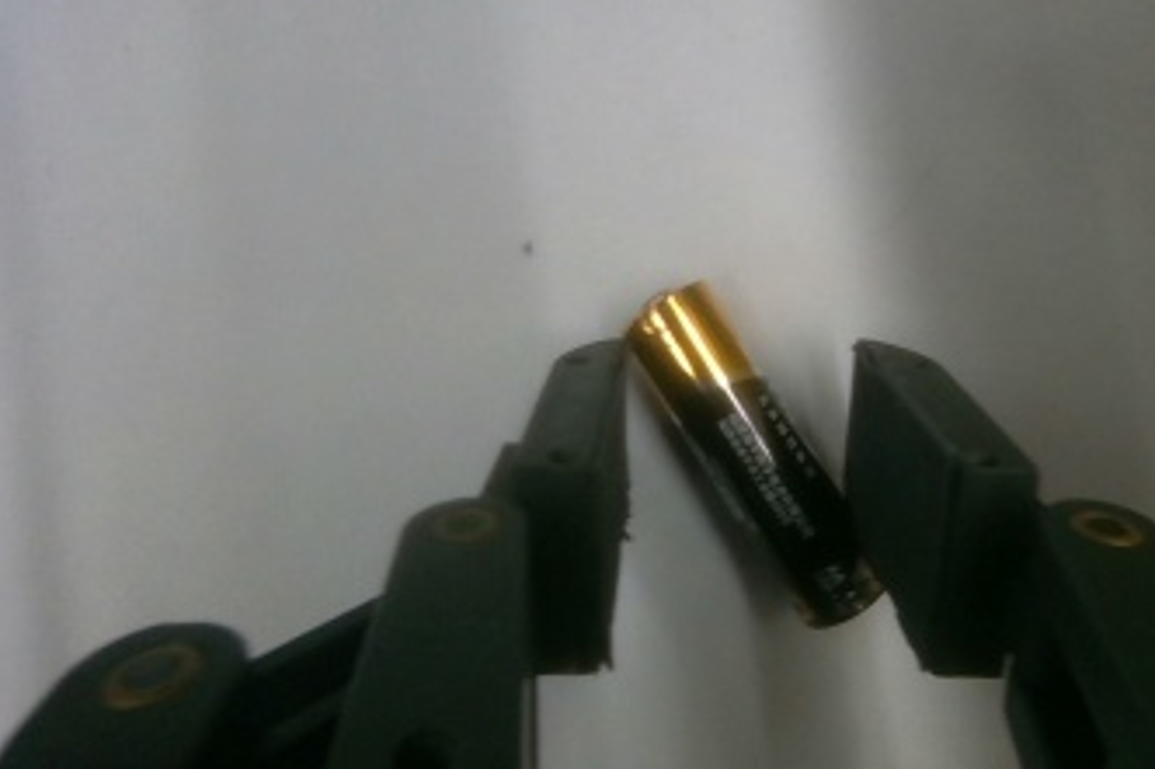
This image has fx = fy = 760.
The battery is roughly 1.3 cm across.
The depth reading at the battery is 10.0 cm.
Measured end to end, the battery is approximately 5.0 cm.
